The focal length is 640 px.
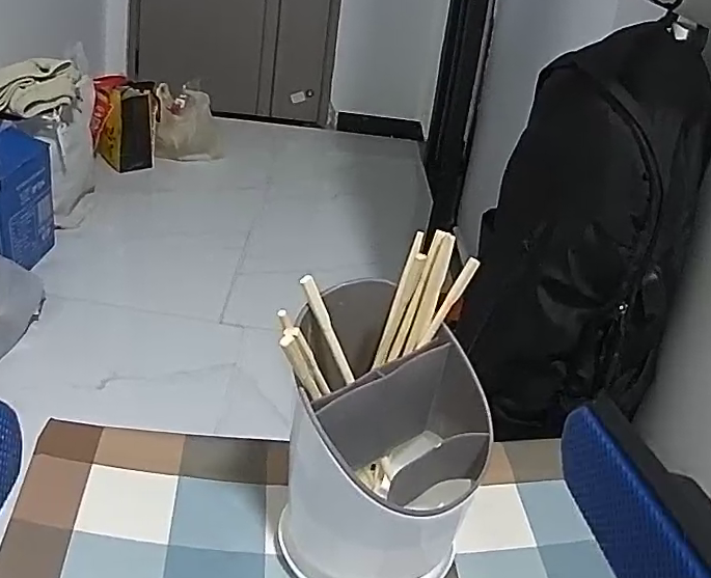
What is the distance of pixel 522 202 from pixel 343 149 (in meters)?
1.802

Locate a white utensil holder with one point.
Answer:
(379,486)

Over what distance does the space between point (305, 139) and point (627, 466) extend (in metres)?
2.411

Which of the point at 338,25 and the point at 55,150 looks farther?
the point at 338,25

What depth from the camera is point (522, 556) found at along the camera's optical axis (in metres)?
0.415

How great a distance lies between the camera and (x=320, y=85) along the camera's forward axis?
250.1 centimetres

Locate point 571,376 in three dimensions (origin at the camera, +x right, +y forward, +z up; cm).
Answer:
(20.5, 58.1, -8.4)

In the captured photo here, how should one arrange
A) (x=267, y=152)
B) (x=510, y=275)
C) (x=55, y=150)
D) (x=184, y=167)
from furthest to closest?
(x=267, y=152) > (x=184, y=167) > (x=55, y=150) > (x=510, y=275)

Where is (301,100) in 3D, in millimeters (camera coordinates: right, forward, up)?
(-214, 2533, 769)

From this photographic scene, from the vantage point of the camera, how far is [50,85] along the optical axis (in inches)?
50.90

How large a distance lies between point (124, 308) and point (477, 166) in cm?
87.8

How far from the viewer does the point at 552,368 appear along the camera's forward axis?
58.6 centimetres

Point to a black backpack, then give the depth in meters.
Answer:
(590,236), 0.514 meters

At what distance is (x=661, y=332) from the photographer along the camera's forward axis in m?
0.565

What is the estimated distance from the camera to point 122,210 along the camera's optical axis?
1.683 meters

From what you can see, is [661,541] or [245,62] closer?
[661,541]

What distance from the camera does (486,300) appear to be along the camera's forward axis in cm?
68.8

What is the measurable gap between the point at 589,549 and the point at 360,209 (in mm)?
1571

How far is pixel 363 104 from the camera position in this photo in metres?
2.541
